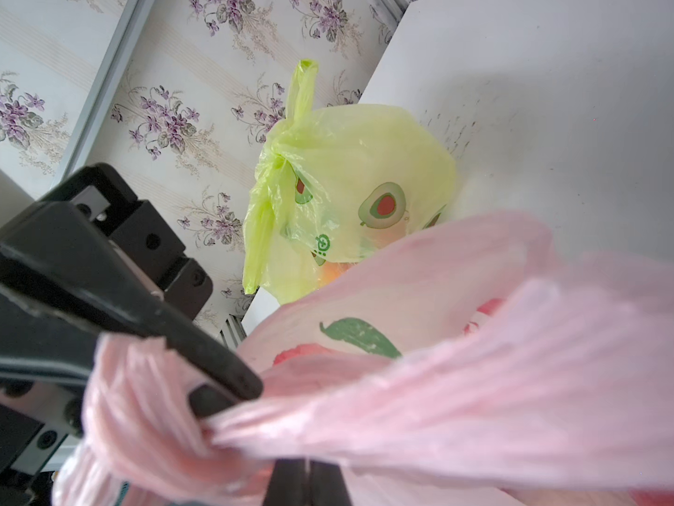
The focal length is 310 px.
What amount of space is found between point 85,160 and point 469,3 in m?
0.645

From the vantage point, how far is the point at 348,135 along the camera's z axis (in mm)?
327

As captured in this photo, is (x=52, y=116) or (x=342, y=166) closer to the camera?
(x=342, y=166)

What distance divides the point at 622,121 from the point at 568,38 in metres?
0.130

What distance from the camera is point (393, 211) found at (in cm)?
32.7

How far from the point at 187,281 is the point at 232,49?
57.1cm

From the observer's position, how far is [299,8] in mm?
598

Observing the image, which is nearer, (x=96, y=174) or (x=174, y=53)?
(x=96, y=174)

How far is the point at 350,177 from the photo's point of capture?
315 millimetres

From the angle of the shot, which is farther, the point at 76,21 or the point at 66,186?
the point at 76,21

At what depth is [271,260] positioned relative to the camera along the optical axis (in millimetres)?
367

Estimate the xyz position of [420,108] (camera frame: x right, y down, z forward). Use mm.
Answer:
(127, -208, 512)

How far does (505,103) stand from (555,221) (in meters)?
0.164

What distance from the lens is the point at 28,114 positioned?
43.6 cm

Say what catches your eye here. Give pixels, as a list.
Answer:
- knot [123,408]

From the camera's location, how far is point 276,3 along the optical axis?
57.4 centimetres

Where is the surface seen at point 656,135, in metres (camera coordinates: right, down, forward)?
(0.263, -0.091, 0.294)

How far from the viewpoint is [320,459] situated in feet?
0.251
